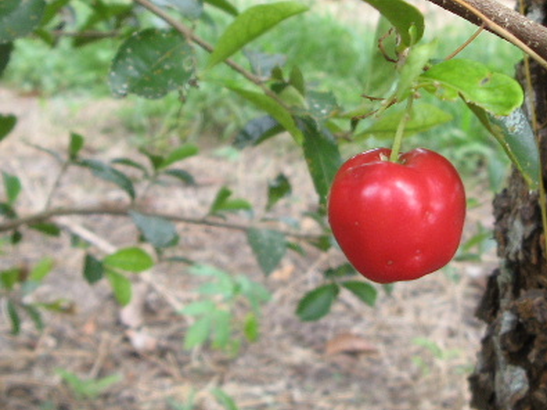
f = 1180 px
Would you mind estimating how wide the red fruit is? (in centimetres)
Looks like 2.4 cm.

Compute the depth of the red fruit in camera coordinates. (in centimetres)
22.8 cm, roughly.

